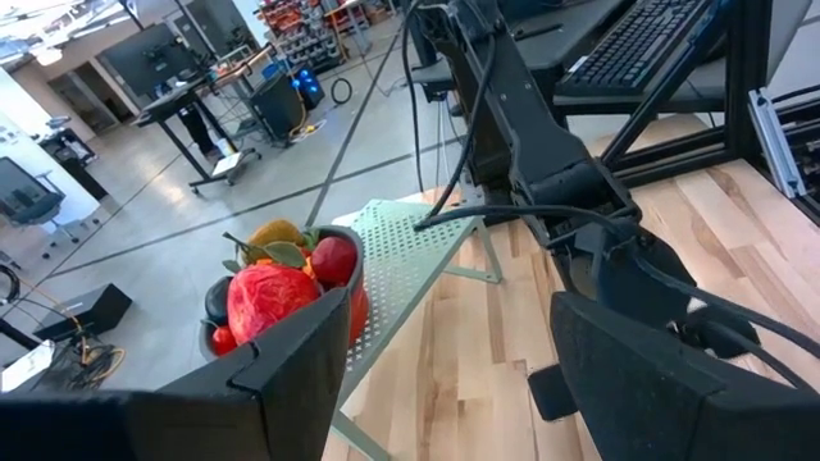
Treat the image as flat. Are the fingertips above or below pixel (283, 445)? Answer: Above.
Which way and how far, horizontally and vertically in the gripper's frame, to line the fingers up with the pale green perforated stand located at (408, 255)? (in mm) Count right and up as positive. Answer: (-19, -154)
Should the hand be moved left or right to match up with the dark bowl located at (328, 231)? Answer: left
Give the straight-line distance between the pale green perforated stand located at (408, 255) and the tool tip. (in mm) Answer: 429
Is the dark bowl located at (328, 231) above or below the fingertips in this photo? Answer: Above.
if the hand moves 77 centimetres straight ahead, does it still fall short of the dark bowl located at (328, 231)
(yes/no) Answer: No.
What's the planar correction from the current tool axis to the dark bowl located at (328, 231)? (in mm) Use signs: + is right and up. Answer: (-113, -110)
